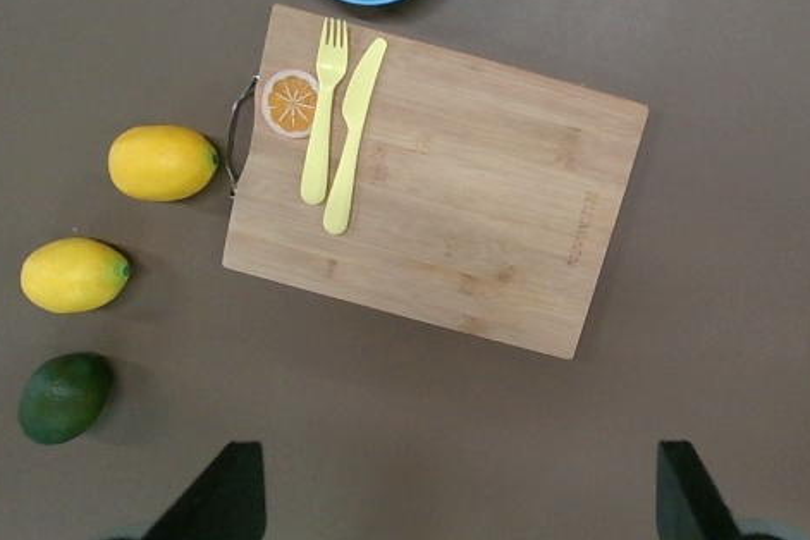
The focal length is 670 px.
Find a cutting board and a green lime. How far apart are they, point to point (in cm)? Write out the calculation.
Cutting board: at (492, 169), depth ≈ 57.8 cm
Green lime: at (64, 394), depth ≈ 58.2 cm
Difference across the image ≈ 42.7 cm
Depth difference = 58.2 - 57.8 = 0.4 cm
Total distance = √(difference across the image² + depth difference²) = √(42.7² + 0.4²) = 42.7 cm
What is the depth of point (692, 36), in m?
0.568
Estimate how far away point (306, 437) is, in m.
0.637
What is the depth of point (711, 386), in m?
0.620
